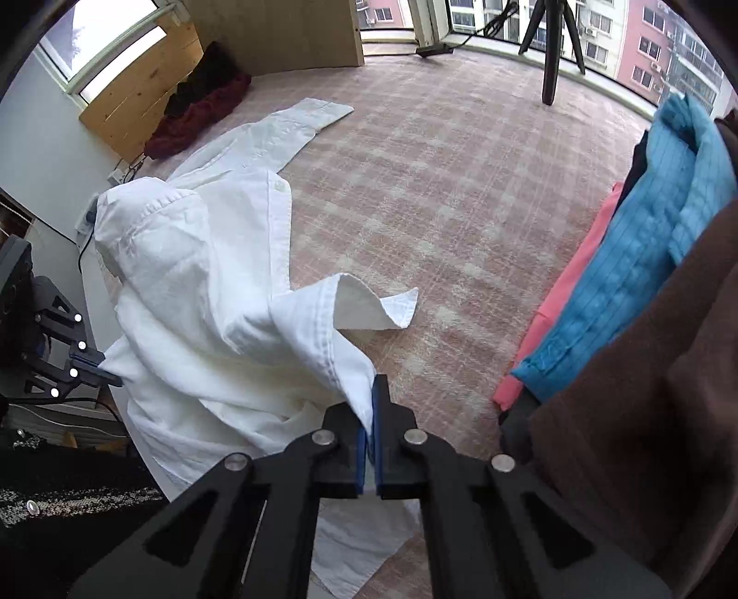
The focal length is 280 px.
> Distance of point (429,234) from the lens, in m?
0.217 meters, roughly.
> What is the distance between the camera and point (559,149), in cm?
21.7 centimeters.
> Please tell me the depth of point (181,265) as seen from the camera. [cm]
About 15.7 centimeters.
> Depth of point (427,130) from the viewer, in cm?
It's 26.0 centimeters away.
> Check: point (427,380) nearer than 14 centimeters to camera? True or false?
False
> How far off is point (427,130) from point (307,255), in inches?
It comes to 7.4 inches.
